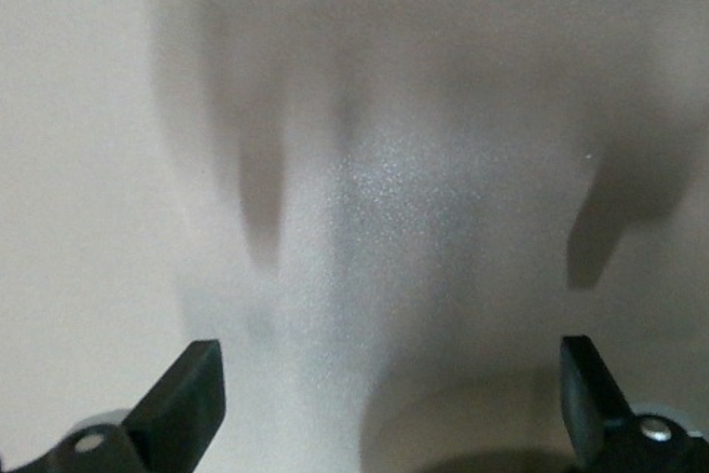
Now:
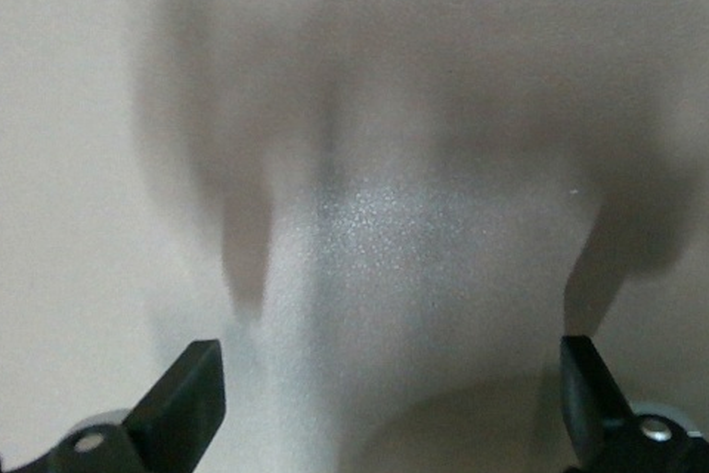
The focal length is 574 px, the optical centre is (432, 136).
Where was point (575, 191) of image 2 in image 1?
[589, 156]
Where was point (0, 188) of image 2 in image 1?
[51, 168]
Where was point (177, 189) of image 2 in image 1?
[215, 165]
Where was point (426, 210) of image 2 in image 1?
[448, 178]
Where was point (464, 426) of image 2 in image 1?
[488, 382]
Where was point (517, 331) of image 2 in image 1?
[536, 290]
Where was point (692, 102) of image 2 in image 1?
[698, 68]
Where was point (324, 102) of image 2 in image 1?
[351, 78]
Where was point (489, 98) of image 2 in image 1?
[506, 70]
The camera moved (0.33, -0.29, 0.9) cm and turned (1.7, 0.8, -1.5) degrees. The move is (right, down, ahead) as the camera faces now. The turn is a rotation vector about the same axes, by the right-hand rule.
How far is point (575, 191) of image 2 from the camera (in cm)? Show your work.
Same point in image 1: (589, 156)
Lens distortion: small
With the camera's turn undone = (589, 156) rotated by (-1.7, -0.8, 1.5) degrees = (580, 177)
Parallax in y = 177 - 191 = -14 px
Pixels from centre = 177 - 136 = 41 px
Depth = (focal length · move down - pixels from centre · move ahead) / parallax = (574 · (-0.29) - 41 · 0.9) / (-14) = (-166.46 - 36.9) / (-14) = -203.36 / (-14) = 14.5 cm
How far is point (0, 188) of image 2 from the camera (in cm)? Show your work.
Same point in image 1: (51, 168)
Lens distortion: small
With the camera's turn undone = (51, 168) rotated by (-1.7, -0.8, 1.5) degrees = (38, 175)
Parallax in x = 38 - 0 = 38 px
Pixels from centre = 38 - 432 = -394 px
Depth = (focal length · move right - pixels from centre · move ahead) / parallax = (574 · 0.33 - (-394) · 0.9) / 38 = (189.42 - (-354.6)) / 38 = 544.02 / 38 = 14.3 cm
